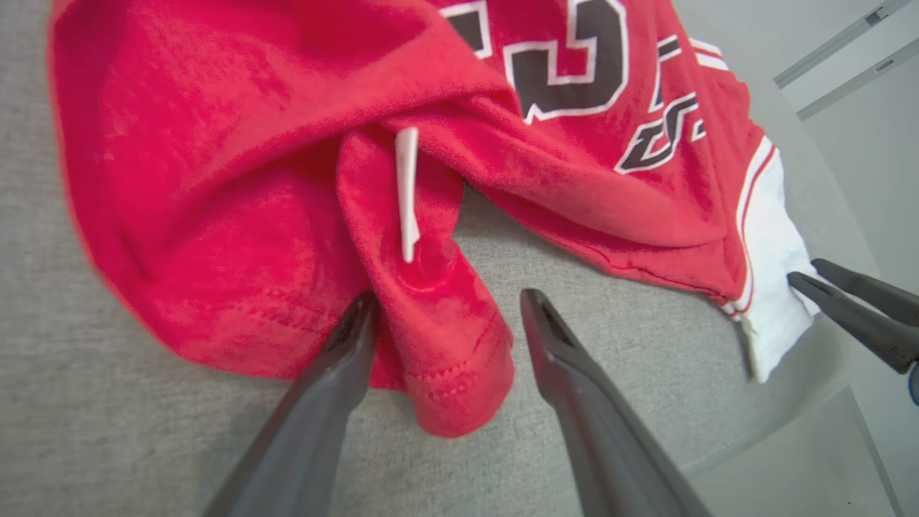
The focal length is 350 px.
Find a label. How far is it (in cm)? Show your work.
Location: (407, 194)
Edges: (406, 128), (408, 263)
Size in the image = sqrt((408 - 406)**2 + (263 - 128)**2) = 135 px
Physical size ~ 3.5 cm
Depth = focal length * physical size / size in the image = 350 * 3.5 / 135 = 9.1 cm
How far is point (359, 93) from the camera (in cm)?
8.1
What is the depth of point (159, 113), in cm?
8.6
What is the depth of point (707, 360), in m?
0.18
